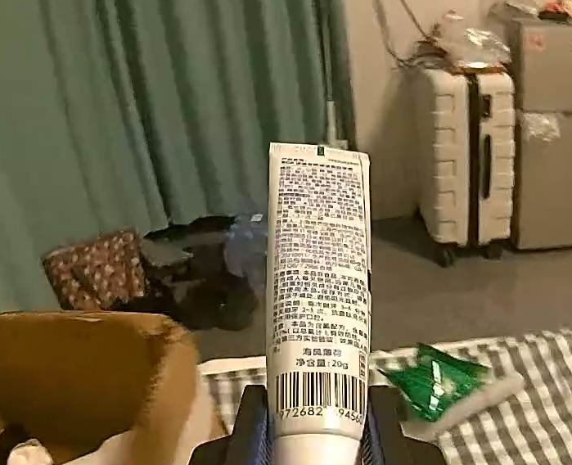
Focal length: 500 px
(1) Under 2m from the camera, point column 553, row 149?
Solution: Yes
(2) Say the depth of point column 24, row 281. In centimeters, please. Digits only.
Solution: 129.7
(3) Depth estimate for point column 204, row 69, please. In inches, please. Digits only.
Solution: 73.8
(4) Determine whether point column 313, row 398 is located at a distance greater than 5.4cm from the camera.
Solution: Yes
